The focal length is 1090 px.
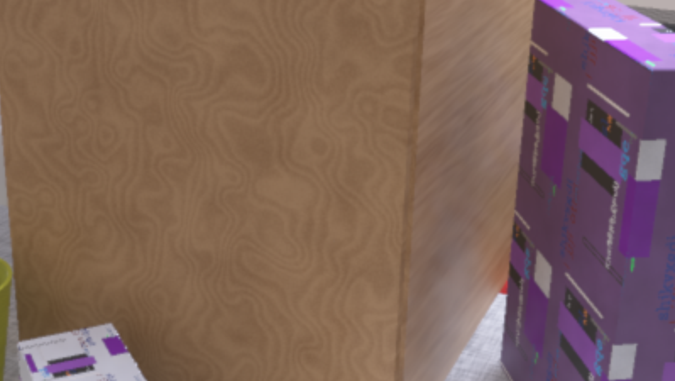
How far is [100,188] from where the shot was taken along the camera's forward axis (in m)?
0.779

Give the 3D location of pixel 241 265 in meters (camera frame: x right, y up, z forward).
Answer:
(-0.066, -0.051, 0.753)

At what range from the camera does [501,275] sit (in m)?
0.989

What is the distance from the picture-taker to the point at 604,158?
26.07 inches

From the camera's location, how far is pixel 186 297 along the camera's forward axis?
78.2 cm

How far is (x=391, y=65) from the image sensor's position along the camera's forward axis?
25.86 inches

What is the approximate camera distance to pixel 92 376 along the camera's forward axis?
701 mm

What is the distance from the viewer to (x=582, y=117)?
0.692 metres

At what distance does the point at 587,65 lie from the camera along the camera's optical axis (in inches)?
26.77

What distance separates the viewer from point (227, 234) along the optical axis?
749mm
